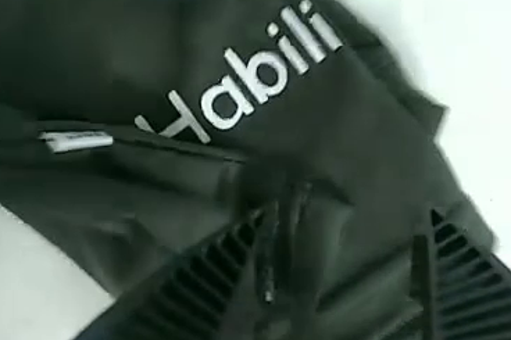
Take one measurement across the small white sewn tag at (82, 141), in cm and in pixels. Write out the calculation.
Physical size ≈ 2.0 cm
Endpoints: (45, 143), (113, 140)
Size in pixels = √((113 - 45)² + (143 - 140)²) = 68 px
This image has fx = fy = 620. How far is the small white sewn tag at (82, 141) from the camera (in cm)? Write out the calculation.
Distance = focal length · physical size / size in pixels = 620 · 2.0 / 68 = 18.2 cm
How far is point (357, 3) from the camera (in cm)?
21.3
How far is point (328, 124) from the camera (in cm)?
19.5
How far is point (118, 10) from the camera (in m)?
0.188
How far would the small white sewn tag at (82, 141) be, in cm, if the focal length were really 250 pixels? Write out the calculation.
Distance = focal length · physical size / size in pixels = 250 · 2.0 / 68 = 7.4 cm
